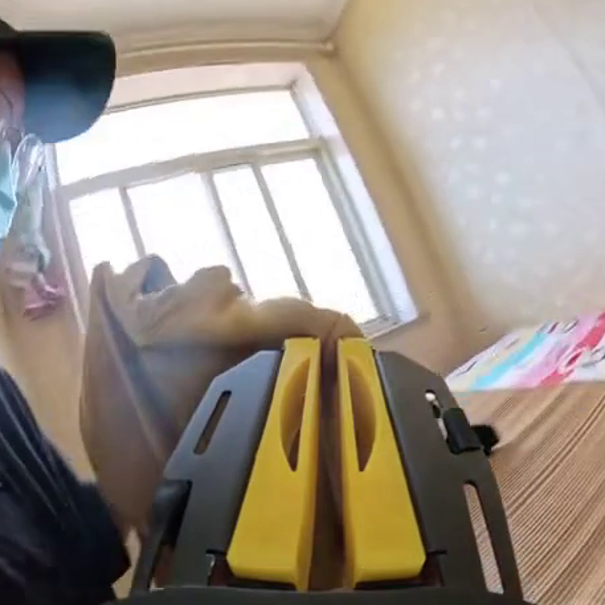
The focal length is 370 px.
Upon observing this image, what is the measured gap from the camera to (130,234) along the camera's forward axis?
221.3 centimetres

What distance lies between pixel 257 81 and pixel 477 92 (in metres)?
1.673

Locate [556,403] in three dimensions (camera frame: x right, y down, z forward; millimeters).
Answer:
(821, 305, 992)

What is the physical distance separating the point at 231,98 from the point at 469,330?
2.504 m

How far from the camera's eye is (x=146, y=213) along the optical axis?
7.485 ft

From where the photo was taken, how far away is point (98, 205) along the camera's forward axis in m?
2.182

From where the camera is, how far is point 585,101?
136.2cm

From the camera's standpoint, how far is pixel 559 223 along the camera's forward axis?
67.73 inches

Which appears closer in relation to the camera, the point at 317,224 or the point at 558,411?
the point at 558,411

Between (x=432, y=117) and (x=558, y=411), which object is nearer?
(x=558, y=411)

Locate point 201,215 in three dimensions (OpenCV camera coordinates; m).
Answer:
(-0.669, -0.587, 2.404)

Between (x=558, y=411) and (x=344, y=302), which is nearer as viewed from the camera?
(x=558, y=411)

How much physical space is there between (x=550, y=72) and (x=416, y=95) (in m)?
0.967

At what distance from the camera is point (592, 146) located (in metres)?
1.422

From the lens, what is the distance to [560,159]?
160.0 centimetres

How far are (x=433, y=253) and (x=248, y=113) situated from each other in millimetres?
1760

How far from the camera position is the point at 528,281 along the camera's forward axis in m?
1.986

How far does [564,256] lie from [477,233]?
609 mm

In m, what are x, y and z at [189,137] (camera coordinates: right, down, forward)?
(-0.806, -1.194, 2.483)

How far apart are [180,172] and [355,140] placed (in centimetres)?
127.1

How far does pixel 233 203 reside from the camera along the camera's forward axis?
2498mm
